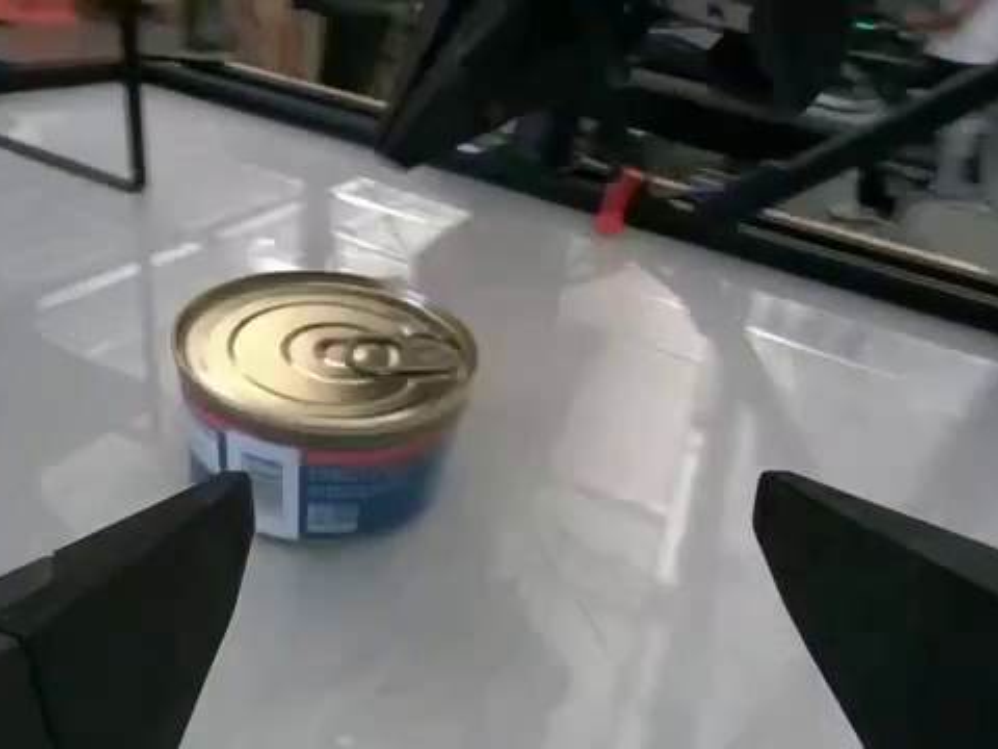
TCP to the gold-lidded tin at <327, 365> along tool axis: 6.7 cm.
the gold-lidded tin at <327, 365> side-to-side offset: Left by 4.1 cm.
